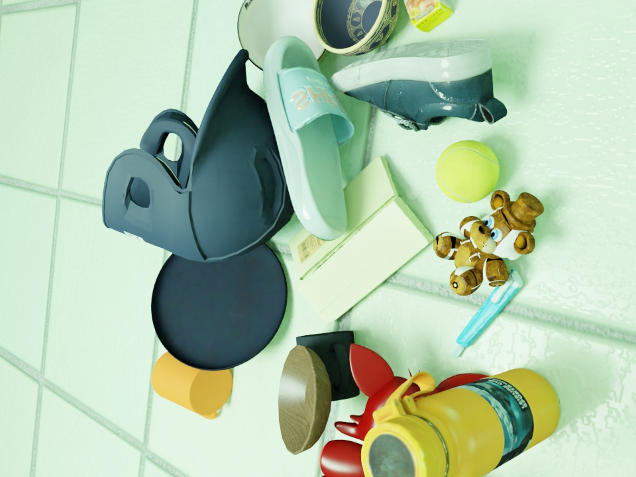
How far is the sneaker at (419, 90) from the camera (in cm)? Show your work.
Edges: (332, 83), (492, 67)
Real size across the line of sight ≈ 17.6 cm
Apparent size = √((492 - 332)² + (83 - 67)²) = 161 px
Focal length ≈ 610 px
Distance = focal length × real size / apparent size = 610 × 17.6 / 161 = 66.7 cm
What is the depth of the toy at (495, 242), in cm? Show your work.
Edges: (449, 279), (543, 207)
Real size across the line of sight ≈ 12.0 cm
Apparent size = √((543 - 449)² + (279 - 207)²) = 118 px
Distance = focal length × real size / apparent size = 610 × 12.0 / 118 = 62.0 cm
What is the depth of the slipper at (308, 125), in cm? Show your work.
Edges: (289, 36), (339, 237)
Real size across the line of sight ≈ 24.4 cm
Apparent size = √((339 - 289)² + (237 - 36)²) = 207 px
Distance = focal length × real size / apparent size = 610 × 24.4 / 207 = 71.9 cm
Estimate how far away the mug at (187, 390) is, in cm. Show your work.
Edges: (151, 373), (230, 395)
Real size across the line of sight ≈ 12.4 cm
Apparent size = √((230 - 151)² + (395 - 373)²) = 82 px
Distance = focal length × real size / apparent size = 610 × 12.4 / 82 = 92.2 cm
